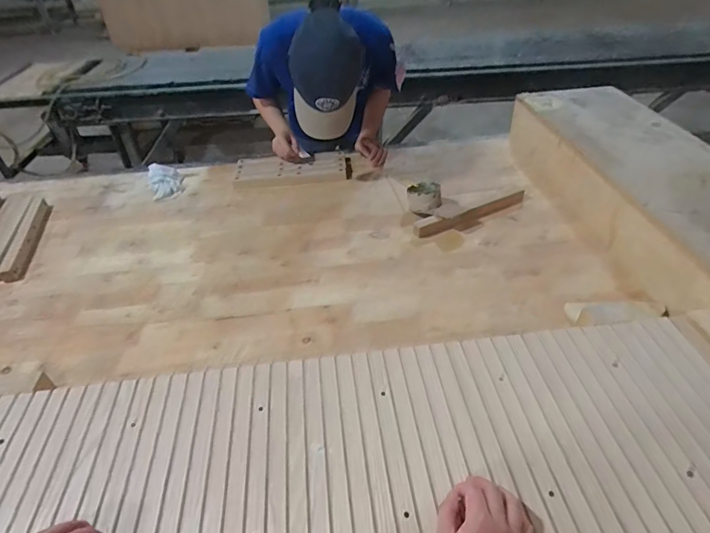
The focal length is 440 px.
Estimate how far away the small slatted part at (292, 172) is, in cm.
128.2
